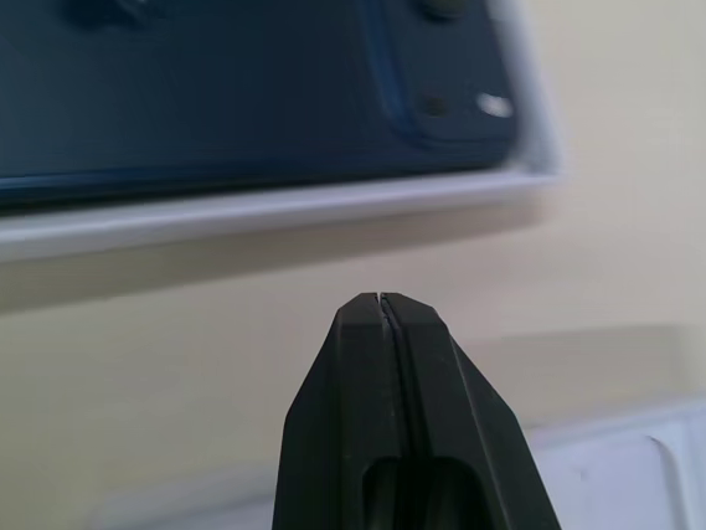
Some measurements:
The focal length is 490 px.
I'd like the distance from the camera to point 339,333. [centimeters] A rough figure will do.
Its depth is about 7 centimeters.

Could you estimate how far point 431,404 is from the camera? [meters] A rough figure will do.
Maybe 0.06 meters.

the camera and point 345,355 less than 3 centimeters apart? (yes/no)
No.

